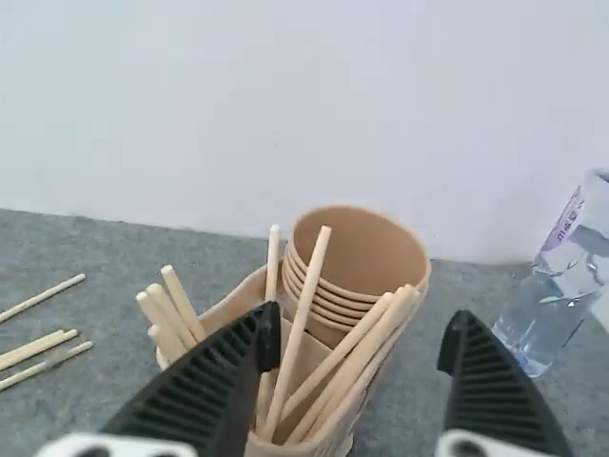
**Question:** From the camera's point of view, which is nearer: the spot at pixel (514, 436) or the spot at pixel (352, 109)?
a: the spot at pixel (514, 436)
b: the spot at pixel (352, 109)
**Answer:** a

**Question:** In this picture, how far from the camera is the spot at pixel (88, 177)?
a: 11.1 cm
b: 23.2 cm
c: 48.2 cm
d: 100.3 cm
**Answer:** c

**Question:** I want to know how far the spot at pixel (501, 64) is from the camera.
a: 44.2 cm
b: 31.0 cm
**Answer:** a

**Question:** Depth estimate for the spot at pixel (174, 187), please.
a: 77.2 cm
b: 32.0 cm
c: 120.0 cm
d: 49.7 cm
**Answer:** d

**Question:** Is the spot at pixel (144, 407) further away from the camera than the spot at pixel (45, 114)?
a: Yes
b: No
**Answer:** b

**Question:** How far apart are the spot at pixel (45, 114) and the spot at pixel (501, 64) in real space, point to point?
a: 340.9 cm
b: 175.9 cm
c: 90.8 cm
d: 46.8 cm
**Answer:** d

